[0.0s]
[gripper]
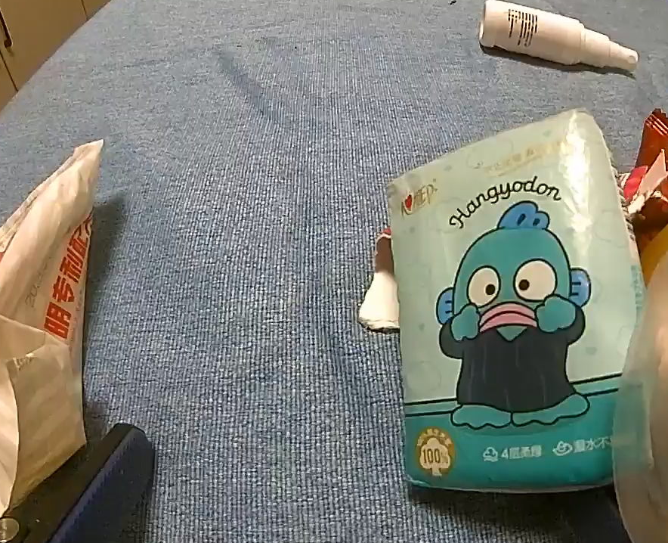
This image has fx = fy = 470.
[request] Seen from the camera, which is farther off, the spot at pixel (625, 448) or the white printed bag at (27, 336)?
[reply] the white printed bag at (27, 336)
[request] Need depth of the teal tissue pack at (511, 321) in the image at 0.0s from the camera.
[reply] The teal tissue pack at (511, 321) in the image at 0.0s sits about 7.4 cm away.
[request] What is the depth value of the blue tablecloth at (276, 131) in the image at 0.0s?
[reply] About 17.9 cm.
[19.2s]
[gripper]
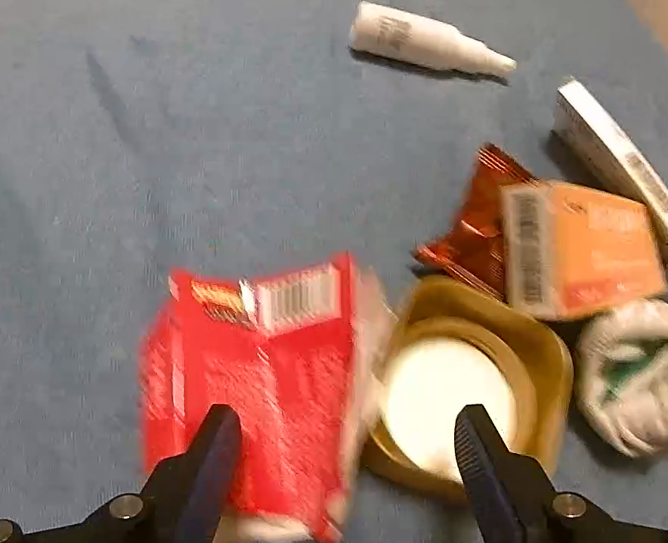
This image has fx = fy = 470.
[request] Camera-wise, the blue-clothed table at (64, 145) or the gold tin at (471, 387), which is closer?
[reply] The gold tin is in front.
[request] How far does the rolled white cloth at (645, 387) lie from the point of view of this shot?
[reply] Roughly 14.0 cm.
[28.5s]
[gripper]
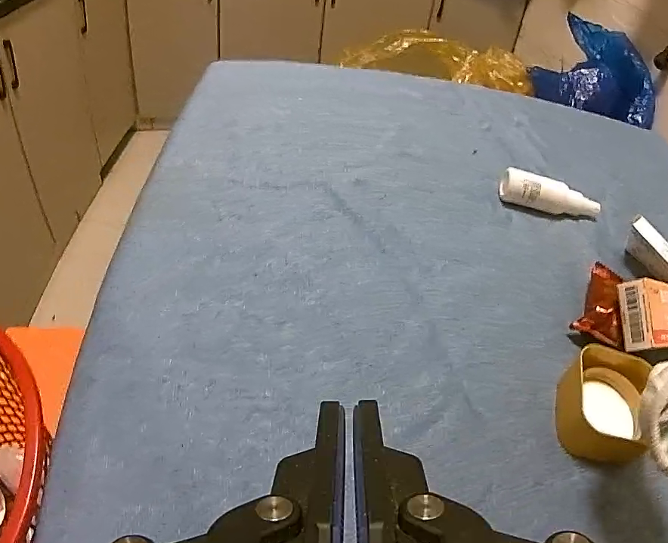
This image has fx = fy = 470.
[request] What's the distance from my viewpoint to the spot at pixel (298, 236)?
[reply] I'd estimate 32.9 cm.
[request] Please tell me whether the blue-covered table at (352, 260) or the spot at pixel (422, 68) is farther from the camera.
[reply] It's the spot at pixel (422, 68).
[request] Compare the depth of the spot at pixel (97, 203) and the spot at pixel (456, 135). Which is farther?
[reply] The spot at pixel (97, 203) lies farther out.
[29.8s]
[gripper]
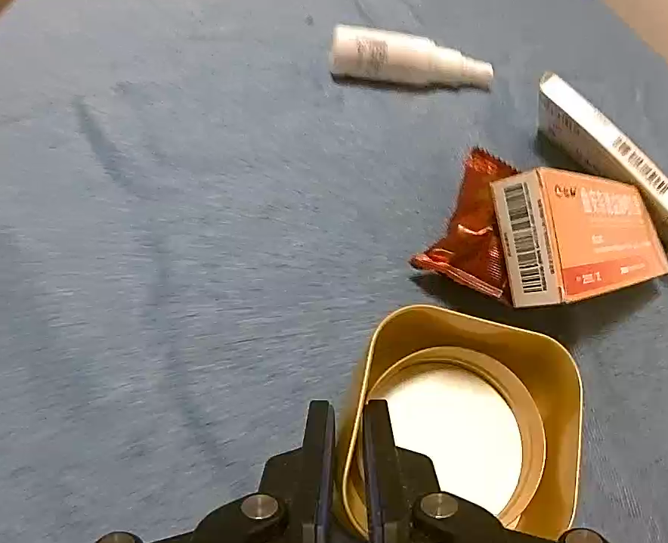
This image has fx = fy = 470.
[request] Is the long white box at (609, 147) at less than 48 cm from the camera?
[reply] Yes.
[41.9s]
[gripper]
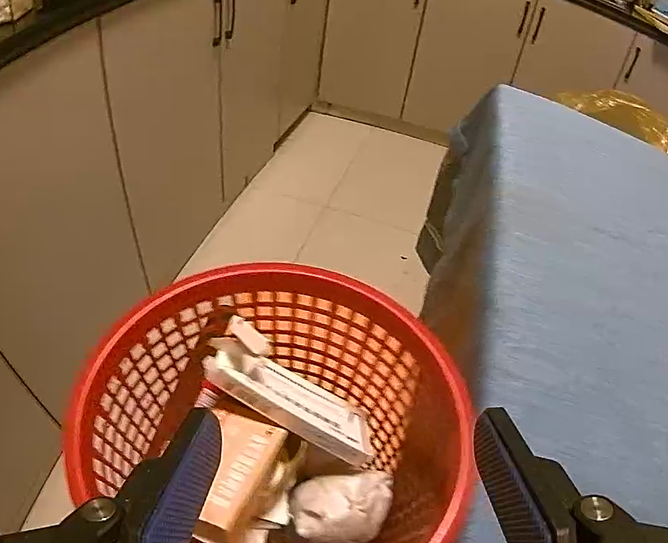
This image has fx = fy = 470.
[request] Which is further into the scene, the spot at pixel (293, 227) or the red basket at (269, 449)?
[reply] Probably the spot at pixel (293, 227).
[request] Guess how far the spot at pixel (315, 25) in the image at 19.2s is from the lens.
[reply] Maybe 26.1 cm.
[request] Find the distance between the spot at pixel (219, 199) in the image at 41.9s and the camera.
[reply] Around 130.7 cm.
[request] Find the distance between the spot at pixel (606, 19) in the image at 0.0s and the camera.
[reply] 27.8 cm from the camera.
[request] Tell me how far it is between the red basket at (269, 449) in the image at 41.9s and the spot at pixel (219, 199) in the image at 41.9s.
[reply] 114.8 cm or so.
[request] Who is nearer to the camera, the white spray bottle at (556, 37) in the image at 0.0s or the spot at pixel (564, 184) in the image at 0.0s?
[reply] The spot at pixel (564, 184) in the image at 0.0s is closer to the camera.
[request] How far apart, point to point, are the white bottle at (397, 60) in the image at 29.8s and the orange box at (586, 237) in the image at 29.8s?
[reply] I'd say 15.7 cm.
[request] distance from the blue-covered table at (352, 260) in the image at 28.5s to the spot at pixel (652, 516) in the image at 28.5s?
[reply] Roughly 26.0 cm in a straight line.
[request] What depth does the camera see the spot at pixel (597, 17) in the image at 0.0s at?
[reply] Estimated at 27.8 cm.
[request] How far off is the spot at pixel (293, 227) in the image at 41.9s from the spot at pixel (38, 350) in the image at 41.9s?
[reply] Straight line: 84.2 cm.
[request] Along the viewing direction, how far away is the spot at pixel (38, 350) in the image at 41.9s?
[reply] Roughly 68.9 cm.
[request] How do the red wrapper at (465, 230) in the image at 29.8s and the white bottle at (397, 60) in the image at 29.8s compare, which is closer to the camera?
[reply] The red wrapper is closer.
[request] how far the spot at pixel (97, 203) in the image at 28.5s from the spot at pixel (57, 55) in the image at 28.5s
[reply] Just about 54.1 cm.
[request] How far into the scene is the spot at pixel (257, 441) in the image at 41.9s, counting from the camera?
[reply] That's 24.5 cm.
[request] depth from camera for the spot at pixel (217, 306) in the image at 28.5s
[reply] Approximately 27.7 cm.
